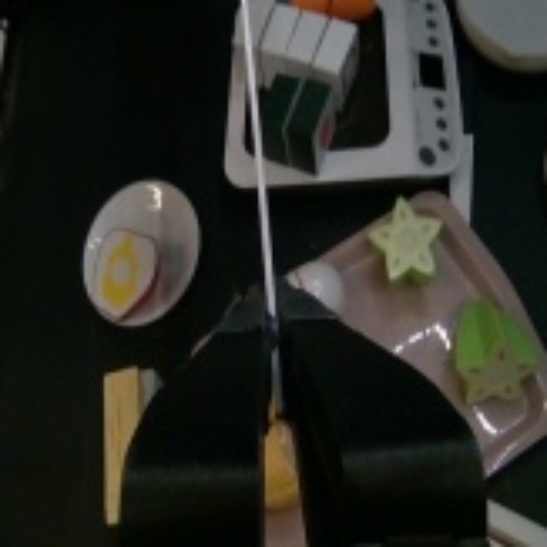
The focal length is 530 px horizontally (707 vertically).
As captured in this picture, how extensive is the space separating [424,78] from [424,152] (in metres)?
0.052

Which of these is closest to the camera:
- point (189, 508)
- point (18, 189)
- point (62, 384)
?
point (189, 508)

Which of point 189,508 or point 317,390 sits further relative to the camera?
point 317,390

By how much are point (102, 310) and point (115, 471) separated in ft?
0.305

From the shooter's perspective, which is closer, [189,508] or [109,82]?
[189,508]

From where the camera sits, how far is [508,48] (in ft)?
1.293

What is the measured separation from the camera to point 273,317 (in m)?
0.121

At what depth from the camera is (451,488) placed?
0.245 ft

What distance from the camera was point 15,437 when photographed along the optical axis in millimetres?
377

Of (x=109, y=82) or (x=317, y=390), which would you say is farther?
(x=109, y=82)

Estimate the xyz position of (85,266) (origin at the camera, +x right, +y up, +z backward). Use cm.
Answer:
(-14.6, 0.4, -40.3)

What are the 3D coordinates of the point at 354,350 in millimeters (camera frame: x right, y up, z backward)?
(15, -11, -101)

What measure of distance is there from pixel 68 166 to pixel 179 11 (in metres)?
0.154

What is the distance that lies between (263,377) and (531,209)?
0.338 m

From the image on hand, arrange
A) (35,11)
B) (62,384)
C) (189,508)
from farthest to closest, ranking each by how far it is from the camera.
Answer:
(35,11), (62,384), (189,508)

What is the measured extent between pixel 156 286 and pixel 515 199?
262 millimetres

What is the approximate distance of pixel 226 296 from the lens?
0.389 metres

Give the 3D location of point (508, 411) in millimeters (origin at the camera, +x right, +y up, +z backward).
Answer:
(142, -63, -330)

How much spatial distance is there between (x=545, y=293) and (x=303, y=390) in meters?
0.306

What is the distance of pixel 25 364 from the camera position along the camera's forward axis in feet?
1.299

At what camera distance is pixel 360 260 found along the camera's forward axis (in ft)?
1.241

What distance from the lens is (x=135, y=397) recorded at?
1.110 feet

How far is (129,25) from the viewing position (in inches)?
19.70
